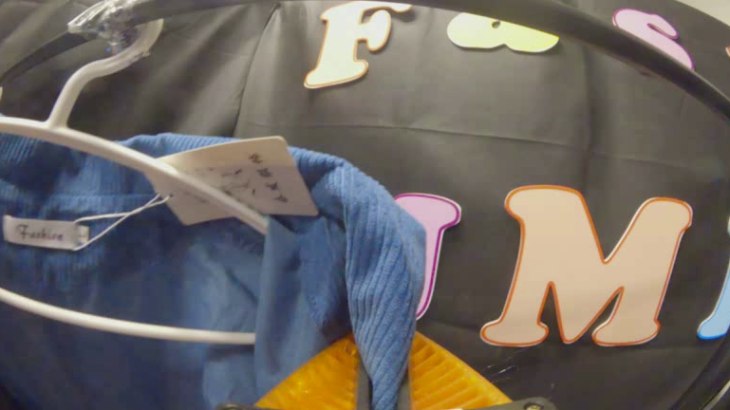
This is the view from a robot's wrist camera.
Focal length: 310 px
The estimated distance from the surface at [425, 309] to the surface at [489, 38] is 24.2 inches.
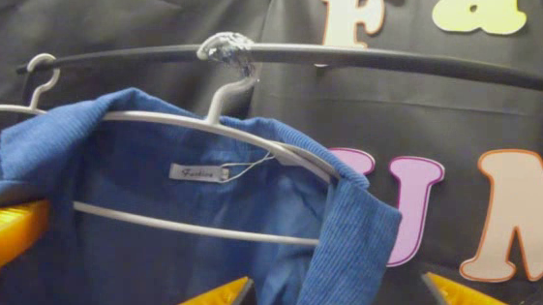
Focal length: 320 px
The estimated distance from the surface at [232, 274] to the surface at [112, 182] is 6.1 inches.
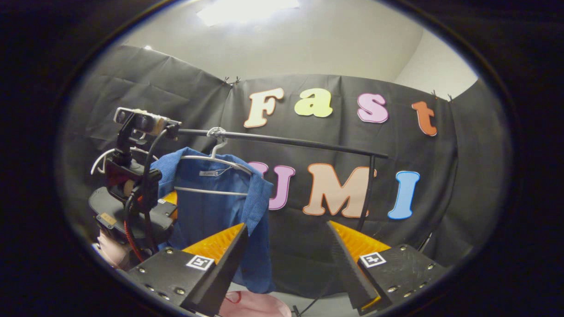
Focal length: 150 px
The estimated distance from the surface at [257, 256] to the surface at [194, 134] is 18.1 inches.
